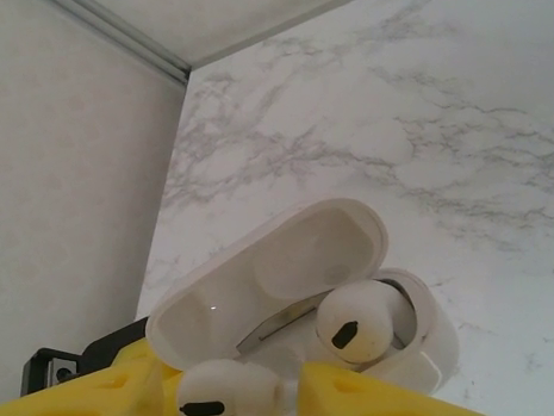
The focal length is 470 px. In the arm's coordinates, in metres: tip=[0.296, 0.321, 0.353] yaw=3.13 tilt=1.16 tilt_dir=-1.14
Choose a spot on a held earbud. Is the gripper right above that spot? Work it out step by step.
Held earbud: pixel (229, 401)
Spot straight below the gripper: (244, 377)
Error right in the image ≈ -0.004 m
Error up in the image ≈ -0.004 m
Image right, in the arm's axes = (cos(yaw), sin(yaw)) = (cos(3.13), sin(3.13)) = (-1.000, 0.012)
Image up, in the arm's axes = (-sin(yaw), cos(yaw)) = (-0.012, -1.000)
Move = error right × image right + error up × image up = -0.004 × (-1.000, 0.012) + (-0.004) × (-0.012, -1.000) = (0.004, 0.004) m
New position = tip + move = (0.296, 0.321) + (0.004, 0.004) = (0.300, 0.325) m
Length of the move = √(0.004² + 0.004²) = 0.006 m
Lined up (within 0.02 m)? 0.006 < 0.02, so yes
